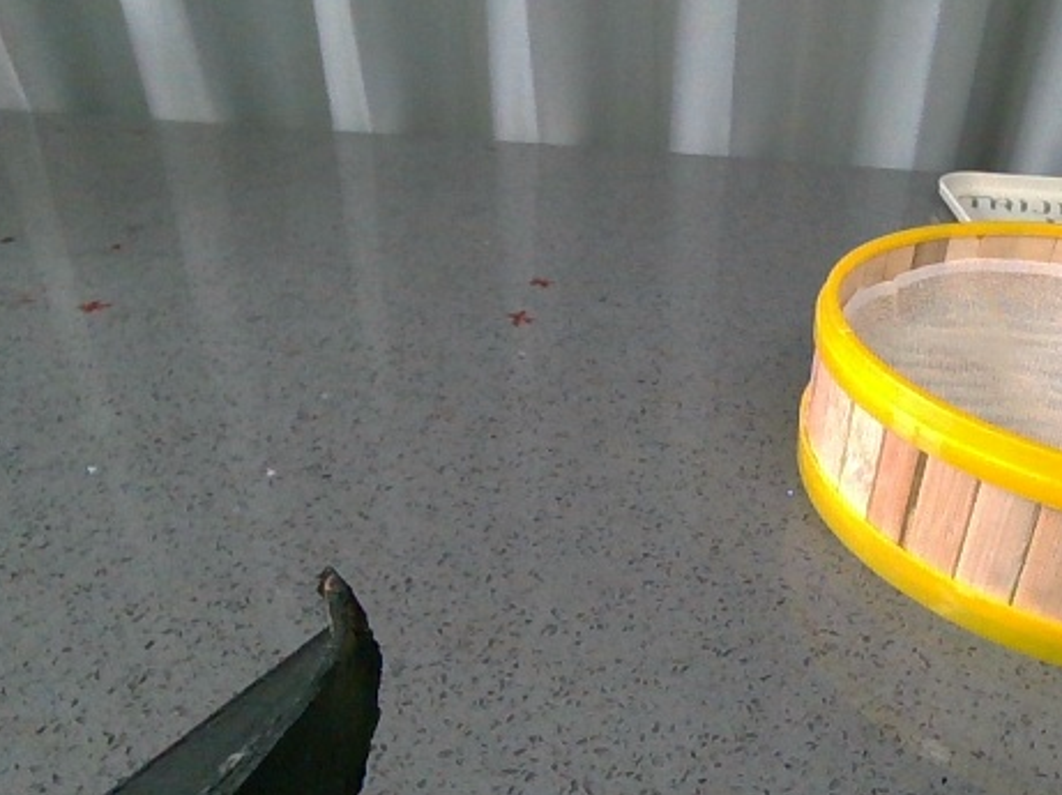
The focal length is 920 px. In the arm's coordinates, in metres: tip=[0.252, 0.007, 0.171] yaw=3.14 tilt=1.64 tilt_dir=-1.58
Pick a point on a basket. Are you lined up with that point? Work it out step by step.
Basket: pixel (1044, 542)
Where the gripper would land, going straight down: below the image
Offset right in the image ≈ 0.097 m
Offset up in the image ≈ 0.133 m
Image right, in the arm's axes = (cos(yaw), sin(yaw)) = (cos(3.14), sin(3.14)) = (-1.000, 0.002)
Image up, in the arm's axes = (-sin(yaw), cos(yaw)) = (-0.002, -1.000)
Move = offset right × image right + offset up × image up = 0.097 × (-1.000, 0.002) + 0.133 × (-0.002, -1.000) = (-0.097, -0.133) m
New position = tip + move = (0.252, 0.007) + (-0.097, -0.133) = (0.155, -0.126) m
Length of the move = √((-0.097)² + (-0.133)²) = 0.165 m
Lined up (within 0.02 m)? 0.165 ≥ 0.02, so no
